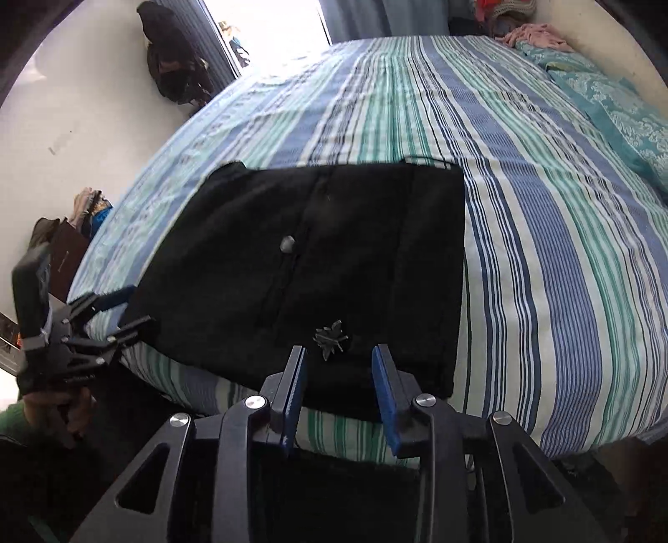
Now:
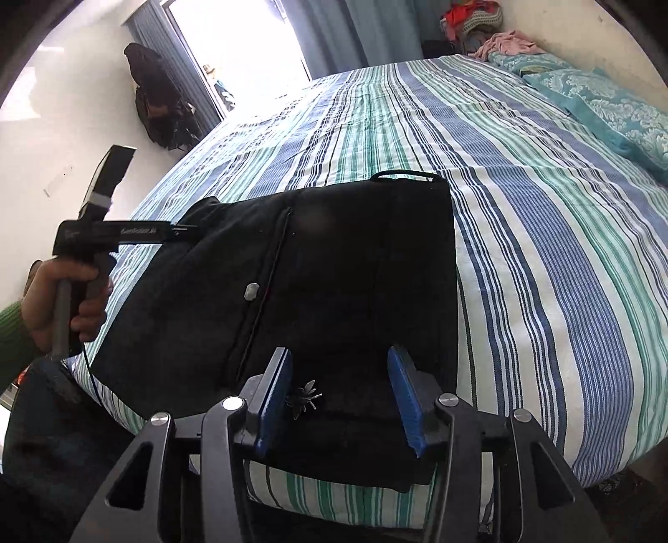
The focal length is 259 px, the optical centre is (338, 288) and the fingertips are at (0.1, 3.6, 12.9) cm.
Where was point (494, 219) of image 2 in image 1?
[501, 210]
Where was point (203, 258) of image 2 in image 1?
[231, 221]
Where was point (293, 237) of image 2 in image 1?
[325, 209]
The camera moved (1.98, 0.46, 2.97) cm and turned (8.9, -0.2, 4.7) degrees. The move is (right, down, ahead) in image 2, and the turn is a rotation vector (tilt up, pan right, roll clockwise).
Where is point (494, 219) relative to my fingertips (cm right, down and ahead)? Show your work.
Same point in image 1: (501, 210)
Lens distortion: too large to triangulate
Depth: about 19.5 cm
Right of the camera: about 14.0 cm
Down from the camera: about -6.2 cm
From the fingertips = (right, down, depth) - fingertips = (14.0, -6.2, 19.5) - (0.1, 3.6, 12.9) = (13.9, -9.8, 6.6) cm
Between the fingers? no
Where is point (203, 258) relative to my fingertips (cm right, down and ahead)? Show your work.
Same point in image 1: (231, 221)
Lens distortion: too large to triangulate
Depth: about 18.1 cm
Right of the camera: about -10.5 cm
Down from the camera: about -2.3 cm
From the fingertips = (right, down, depth) - fingertips = (-10.5, -2.3, 18.1) - (0.1, 3.6, 12.9) = (-10.6, -5.9, 5.2) cm
Between the fingers? no
